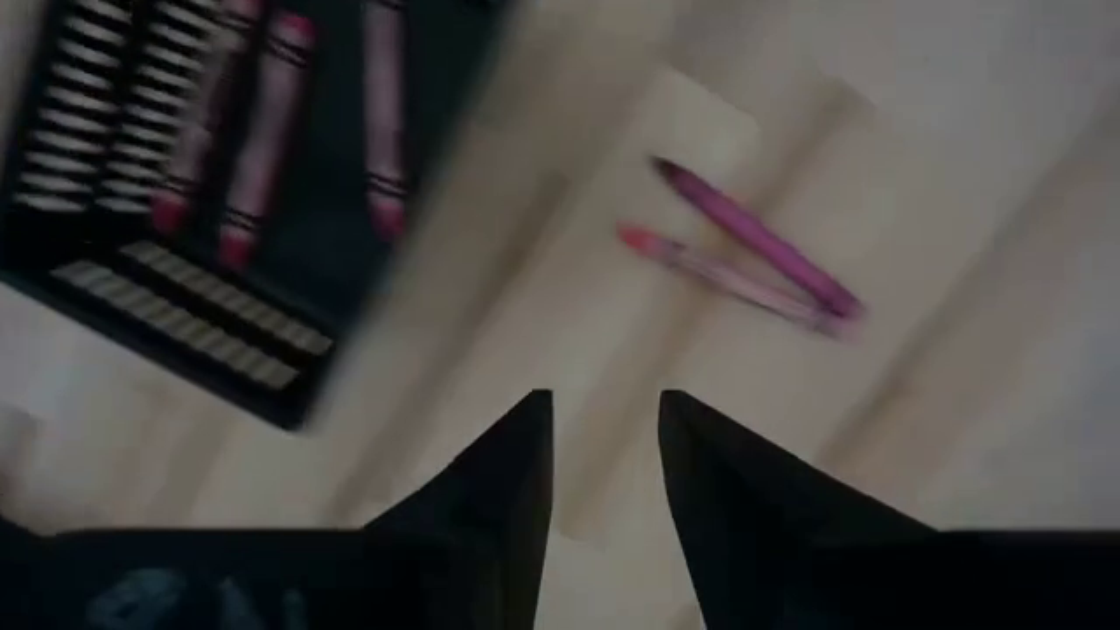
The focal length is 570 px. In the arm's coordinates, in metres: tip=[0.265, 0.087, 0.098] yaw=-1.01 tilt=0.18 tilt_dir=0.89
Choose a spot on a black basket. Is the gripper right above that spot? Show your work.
Black basket: at (158, 193)
Where the gripper would land: (608, 321)
Error right in the image ≈ -0.164 m
Error up in the image ≈ 0.047 m
Image right, in the arm's axes = (cos(yaw), sin(yaw)) = (cos(-1.01), sin(-1.01)) = (0.532, -0.847)
Image up, in the arm's axes = (-sin(yaw), cos(yaw)) = (0.847, 0.532)
Move = error right * image right + error up * image up = -0.164 * (0.532, -0.847) + 0.047 * (0.847, 0.532) = (-0.047, 0.164) m
Goal = tip + move = (0.265, 0.087) + (-0.047, 0.164) = (0.218, 0.251) m
Length of the move = sqrt((-0.047)^2 + 0.164^2) = 0.171 m
Lined up (within 0.02 m)? 0.171 >= 0.02, so no
